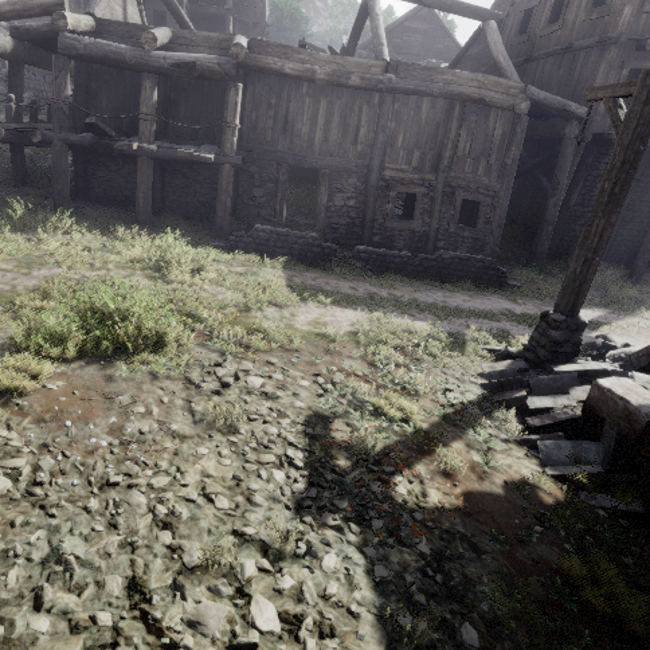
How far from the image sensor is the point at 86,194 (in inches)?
554

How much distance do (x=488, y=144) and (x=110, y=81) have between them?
493 inches

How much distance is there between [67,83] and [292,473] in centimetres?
1239

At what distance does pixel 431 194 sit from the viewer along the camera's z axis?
16044mm

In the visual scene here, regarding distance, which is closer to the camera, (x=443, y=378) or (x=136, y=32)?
(x=443, y=378)

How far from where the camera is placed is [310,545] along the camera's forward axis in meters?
3.68

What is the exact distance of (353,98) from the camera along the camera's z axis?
14.7m

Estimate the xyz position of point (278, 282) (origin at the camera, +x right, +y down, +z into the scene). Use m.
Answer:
(-1.11, -0.95, 9.94)

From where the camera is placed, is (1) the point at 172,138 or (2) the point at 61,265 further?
(1) the point at 172,138

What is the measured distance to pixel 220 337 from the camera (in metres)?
6.84

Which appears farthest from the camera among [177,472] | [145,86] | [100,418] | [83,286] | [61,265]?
[145,86]

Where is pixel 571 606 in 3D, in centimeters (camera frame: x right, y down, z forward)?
(209, 242, 373)

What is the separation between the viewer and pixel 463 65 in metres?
19.8

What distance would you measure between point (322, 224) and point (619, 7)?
11624 mm

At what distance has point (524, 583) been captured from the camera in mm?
3844

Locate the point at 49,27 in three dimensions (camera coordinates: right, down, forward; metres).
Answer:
(-8.30, -8.87, 12.80)

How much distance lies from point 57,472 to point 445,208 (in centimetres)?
1542

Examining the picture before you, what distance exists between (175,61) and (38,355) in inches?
374

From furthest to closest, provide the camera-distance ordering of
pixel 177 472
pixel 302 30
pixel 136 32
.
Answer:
pixel 302 30 > pixel 136 32 > pixel 177 472

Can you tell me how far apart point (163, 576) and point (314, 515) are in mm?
1474

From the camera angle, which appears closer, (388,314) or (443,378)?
(443,378)

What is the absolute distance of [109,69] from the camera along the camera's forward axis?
43.2 ft

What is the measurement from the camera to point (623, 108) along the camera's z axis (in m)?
7.22
